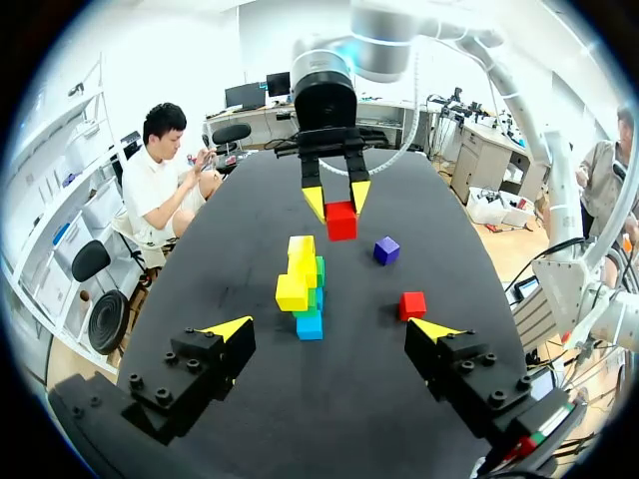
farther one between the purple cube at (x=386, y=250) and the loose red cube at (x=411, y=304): the purple cube
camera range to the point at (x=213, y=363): 2.4 inches
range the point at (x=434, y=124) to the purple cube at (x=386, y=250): 107.9 inches
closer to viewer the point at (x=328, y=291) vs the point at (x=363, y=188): the point at (x=363, y=188)
